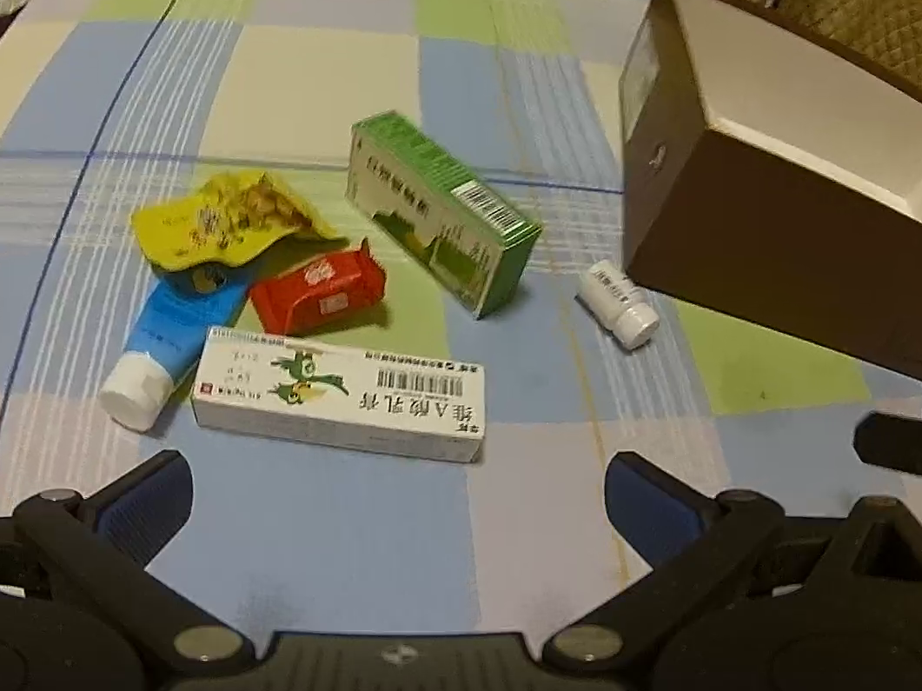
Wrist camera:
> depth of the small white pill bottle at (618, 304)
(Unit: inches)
~13.2in
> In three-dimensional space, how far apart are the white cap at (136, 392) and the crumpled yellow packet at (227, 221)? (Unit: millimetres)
~112mm
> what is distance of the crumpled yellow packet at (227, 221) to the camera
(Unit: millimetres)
~331mm
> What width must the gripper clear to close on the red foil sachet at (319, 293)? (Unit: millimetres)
~34mm
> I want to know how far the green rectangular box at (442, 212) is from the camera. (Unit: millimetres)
~322mm
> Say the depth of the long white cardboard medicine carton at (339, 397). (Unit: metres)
~0.270m
